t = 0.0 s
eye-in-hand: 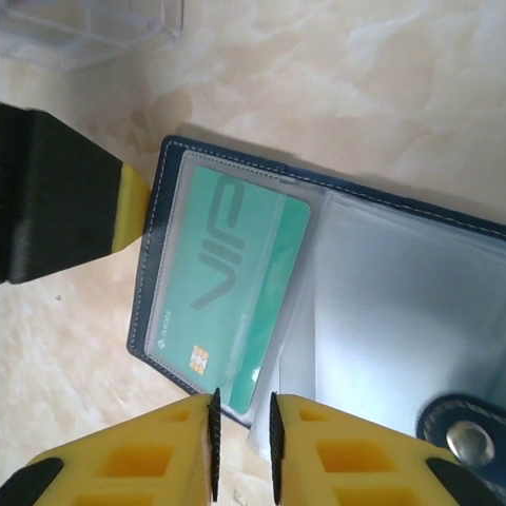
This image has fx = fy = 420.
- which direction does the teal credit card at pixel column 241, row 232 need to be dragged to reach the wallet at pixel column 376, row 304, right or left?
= right
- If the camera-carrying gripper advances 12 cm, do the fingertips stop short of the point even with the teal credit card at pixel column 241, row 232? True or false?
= false
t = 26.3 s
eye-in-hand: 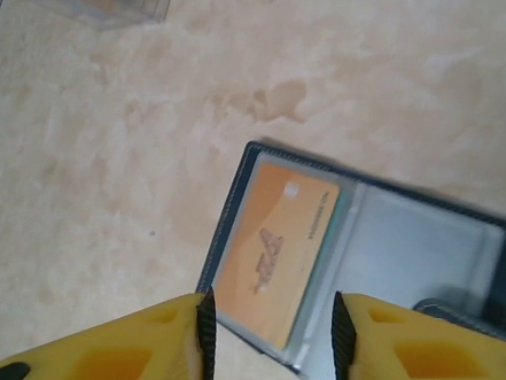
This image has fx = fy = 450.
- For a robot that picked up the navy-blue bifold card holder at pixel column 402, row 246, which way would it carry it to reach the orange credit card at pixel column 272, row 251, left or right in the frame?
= left
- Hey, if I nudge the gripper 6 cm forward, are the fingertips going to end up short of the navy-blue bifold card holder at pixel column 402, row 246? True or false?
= true
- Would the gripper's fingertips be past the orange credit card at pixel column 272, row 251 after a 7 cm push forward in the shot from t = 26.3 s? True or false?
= false
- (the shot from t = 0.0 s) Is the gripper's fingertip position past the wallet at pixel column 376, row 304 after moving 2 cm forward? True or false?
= false
